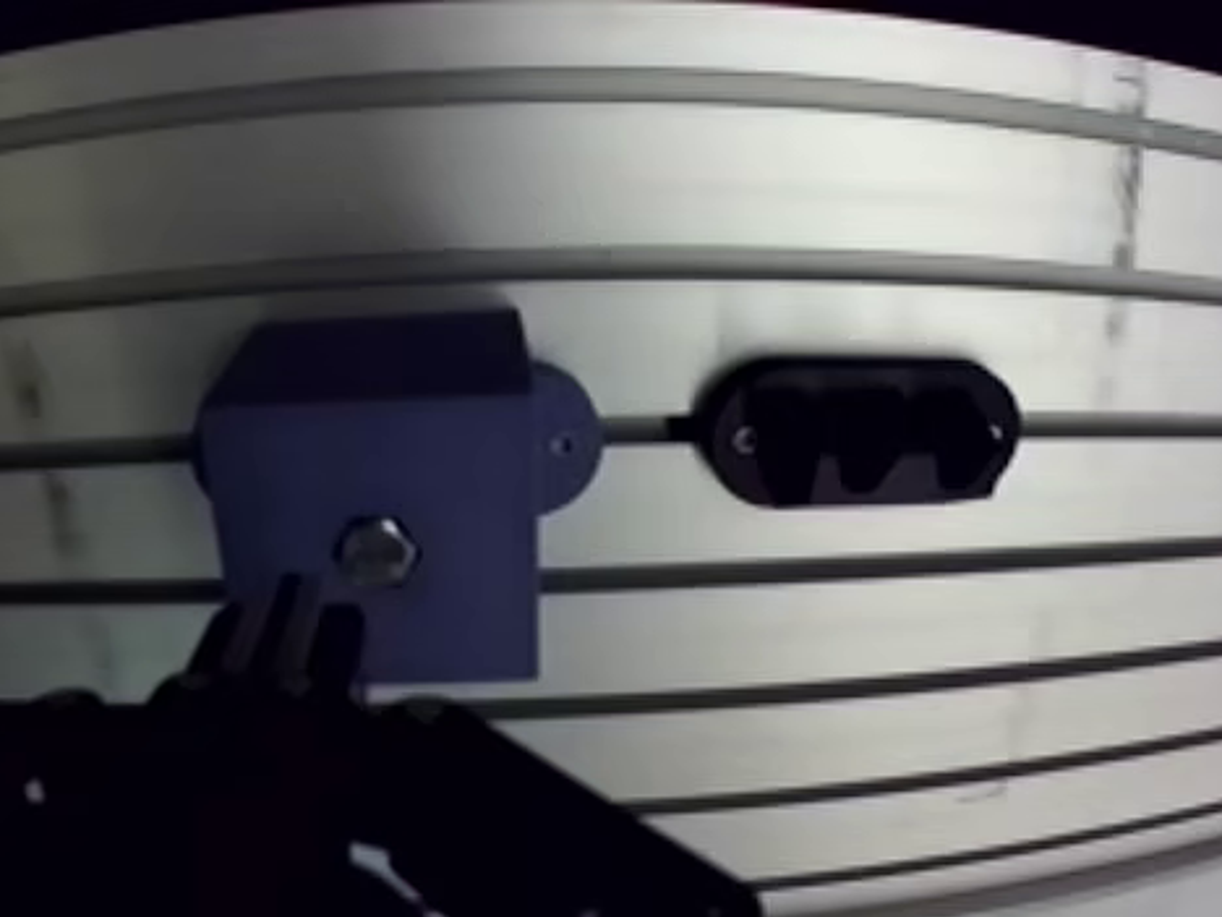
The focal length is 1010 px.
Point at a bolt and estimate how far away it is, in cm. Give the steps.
Location: (379, 549)
Opposite edges: (338, 552), (419, 552)
Size in the image = 419 − 338 = 81 px
True size ≈ 1.9 cm
Depth = focal length × true size / size in the image = 1010 × 1.9 / 81 = 23.7 cm
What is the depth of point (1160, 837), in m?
0.385
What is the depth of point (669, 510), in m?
0.304
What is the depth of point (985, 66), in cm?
24.0
